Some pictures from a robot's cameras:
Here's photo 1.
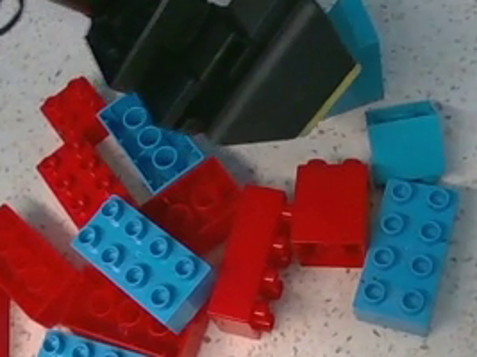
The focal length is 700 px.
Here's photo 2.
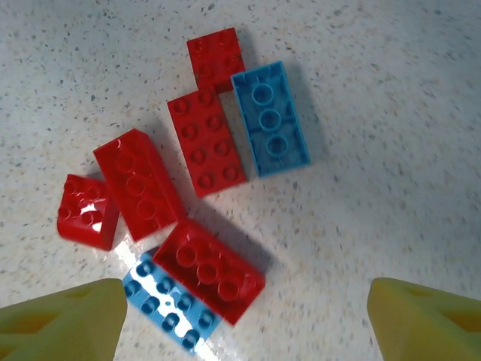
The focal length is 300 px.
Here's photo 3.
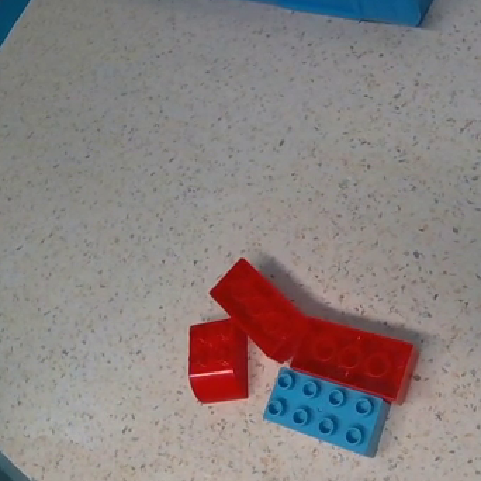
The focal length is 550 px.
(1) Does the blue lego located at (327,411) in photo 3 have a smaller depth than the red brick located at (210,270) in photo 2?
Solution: No.
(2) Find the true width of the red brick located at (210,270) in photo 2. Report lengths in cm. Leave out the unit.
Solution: 3.5
